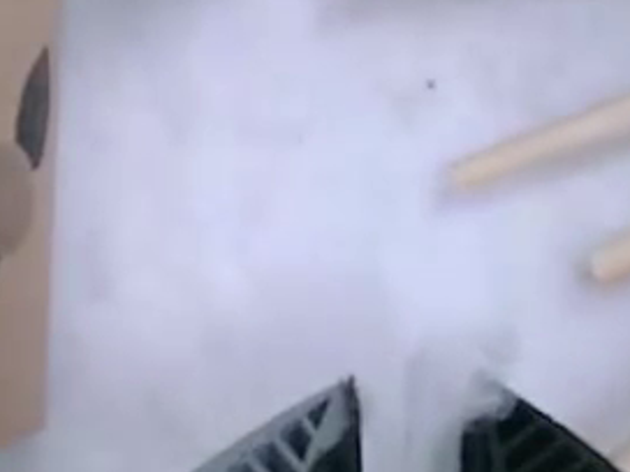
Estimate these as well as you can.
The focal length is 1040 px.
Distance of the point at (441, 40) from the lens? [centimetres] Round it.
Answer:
14
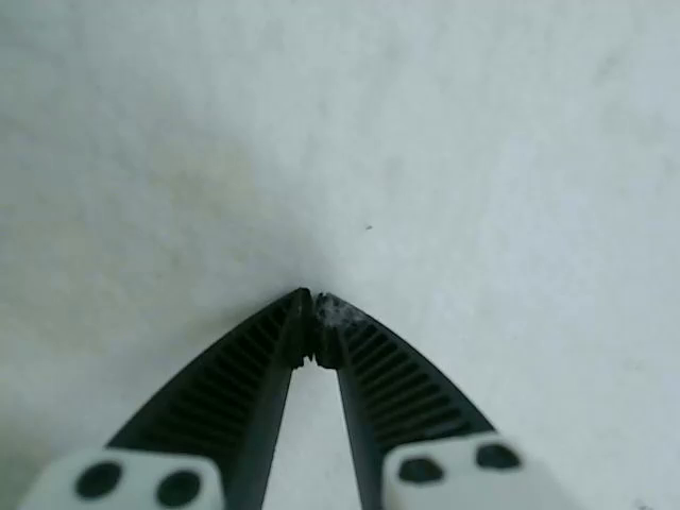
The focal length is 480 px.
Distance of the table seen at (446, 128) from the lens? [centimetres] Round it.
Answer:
14
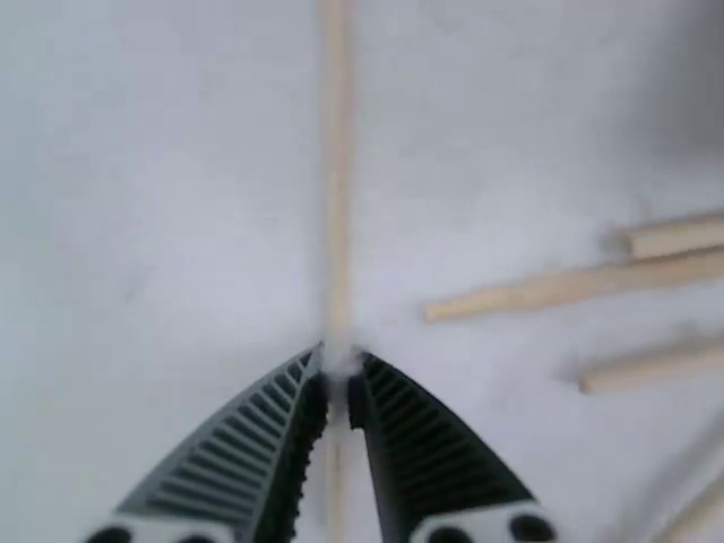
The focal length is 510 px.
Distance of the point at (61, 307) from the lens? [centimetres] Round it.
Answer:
14
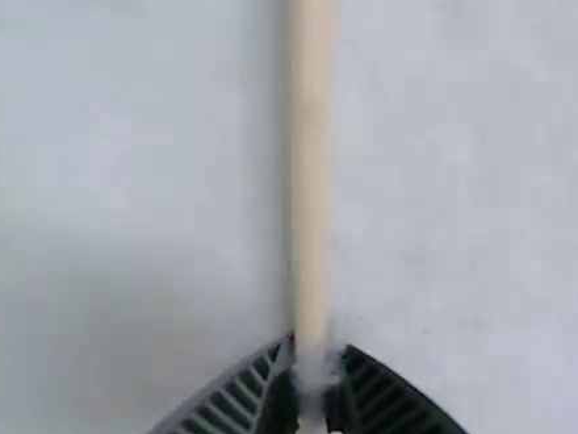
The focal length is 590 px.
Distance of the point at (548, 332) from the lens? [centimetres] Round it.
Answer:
12
